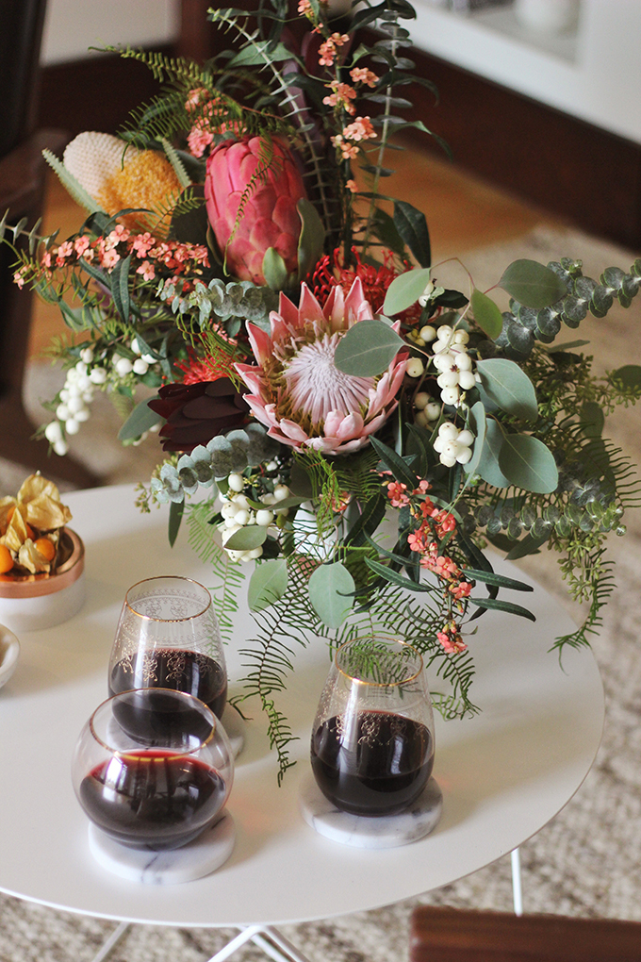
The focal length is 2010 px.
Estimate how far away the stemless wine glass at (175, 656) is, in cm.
147.6
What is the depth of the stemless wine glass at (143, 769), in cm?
137.5
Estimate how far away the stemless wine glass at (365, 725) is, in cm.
141.7
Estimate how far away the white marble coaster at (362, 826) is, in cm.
144.3
